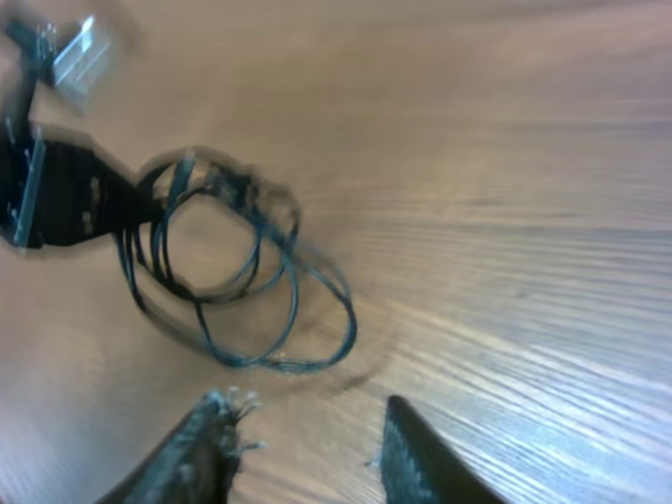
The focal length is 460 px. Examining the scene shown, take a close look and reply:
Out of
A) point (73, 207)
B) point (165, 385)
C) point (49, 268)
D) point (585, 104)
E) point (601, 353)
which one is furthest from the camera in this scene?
point (49, 268)

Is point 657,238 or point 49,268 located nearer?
point 657,238

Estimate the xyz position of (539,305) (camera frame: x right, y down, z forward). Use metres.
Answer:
(0.159, 0.042, 0.362)

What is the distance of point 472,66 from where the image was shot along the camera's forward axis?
516mm

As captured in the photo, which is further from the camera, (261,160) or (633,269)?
(261,160)

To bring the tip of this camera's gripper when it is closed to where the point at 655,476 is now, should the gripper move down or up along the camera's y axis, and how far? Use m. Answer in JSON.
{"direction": "down", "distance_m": 0.104}

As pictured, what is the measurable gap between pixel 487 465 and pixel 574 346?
0.107 m

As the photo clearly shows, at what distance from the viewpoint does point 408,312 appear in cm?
40.6

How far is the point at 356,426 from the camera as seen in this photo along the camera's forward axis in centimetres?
37.7

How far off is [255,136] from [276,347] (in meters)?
0.317

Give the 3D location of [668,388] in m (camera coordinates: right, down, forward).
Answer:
(0.216, 0.089, 0.304)

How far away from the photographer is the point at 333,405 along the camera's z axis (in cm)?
39.3

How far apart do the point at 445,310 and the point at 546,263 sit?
3.49 inches

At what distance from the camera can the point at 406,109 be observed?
1.729 ft

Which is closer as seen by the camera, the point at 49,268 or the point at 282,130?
the point at 282,130

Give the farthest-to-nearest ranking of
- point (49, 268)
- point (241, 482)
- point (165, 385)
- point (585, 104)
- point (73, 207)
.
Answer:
point (49, 268)
point (165, 385)
point (585, 104)
point (241, 482)
point (73, 207)

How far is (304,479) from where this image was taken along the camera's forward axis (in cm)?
37.3

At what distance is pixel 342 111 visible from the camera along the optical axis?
575 millimetres

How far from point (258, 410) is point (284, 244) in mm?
179

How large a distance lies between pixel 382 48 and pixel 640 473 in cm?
52.9

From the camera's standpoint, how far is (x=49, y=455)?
1.662ft

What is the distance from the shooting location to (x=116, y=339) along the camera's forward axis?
0.550 metres

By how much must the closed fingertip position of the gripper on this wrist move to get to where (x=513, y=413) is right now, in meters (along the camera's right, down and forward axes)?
(0.132, 0.083, 0.239)

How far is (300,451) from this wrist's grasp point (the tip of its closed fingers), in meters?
0.322

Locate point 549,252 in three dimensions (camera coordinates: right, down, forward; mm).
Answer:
(175, 1, 379)

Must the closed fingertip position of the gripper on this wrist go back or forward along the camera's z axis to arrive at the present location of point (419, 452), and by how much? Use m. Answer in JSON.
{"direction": "back", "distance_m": 0.026}

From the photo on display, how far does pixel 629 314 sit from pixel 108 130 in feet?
2.819
